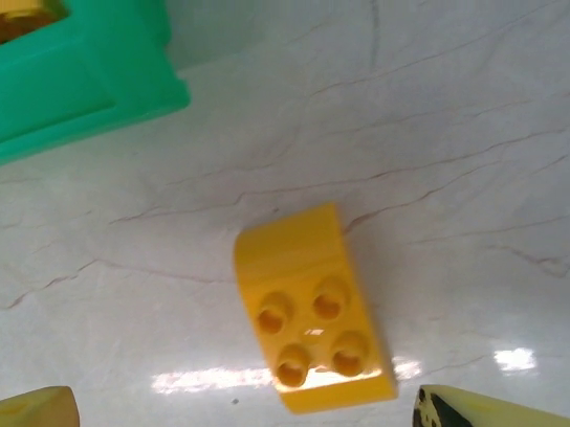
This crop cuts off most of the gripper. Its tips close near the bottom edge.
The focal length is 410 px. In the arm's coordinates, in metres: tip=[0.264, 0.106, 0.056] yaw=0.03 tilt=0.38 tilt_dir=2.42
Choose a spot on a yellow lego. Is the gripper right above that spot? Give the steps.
Yellow lego: at (315, 308)
Going straight down, the gripper lands at: (270, 357)
Gap right in the picture ≈ 0.013 m
Gap up in the picture ≈ 0.017 m
Picture right, in the arm's axes = (cos(yaw), sin(yaw)) = (cos(0.03), sin(0.03)) = (1.000, 0.030)
Picture up, in the arm's axes = (-sin(yaw), cos(yaw)) = (-0.030, 1.000)
Move = gap right × picture right + gap up × picture up = 0.013 × (1.000, 0.030) + 0.017 × (-0.030, 1.000) = (0.012, 0.017) m
New position = tip + move = (0.264, 0.106) + (0.012, 0.017) = (0.276, 0.123) m
Distance to move = √(0.012² + 0.017²) = 0.021 m
Lined up (within 0.02 m)? 0.021 ≥ 0.02, so no
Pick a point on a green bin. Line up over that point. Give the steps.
Green bin: at (45, 85)
Going straight down, the gripper lands at: (270, 357)
Gap right in the picture ≈ -0.050 m
Gap up in the picture ≈ 0.074 m
Picture right, in the arm's axes = (cos(yaw), sin(yaw)) = (cos(0.03), sin(0.03)) = (1.000, 0.030)
Picture up, in the arm's axes = (-sin(yaw), cos(yaw)) = (-0.030, 1.000)
Move = gap right × picture right + gap up × picture up = -0.050 × (1.000, 0.030) + 0.074 × (-0.030, 1.000) = (-0.052, 0.072) m
New position = tip + move = (0.264, 0.106) + (-0.052, 0.072) = (0.212, 0.178) m
Distance to move = √((-0.052)² + 0.072²) = 0.089 m
Lined up to begin with (within 0.02 m)? 0.089 ≥ 0.02, so no
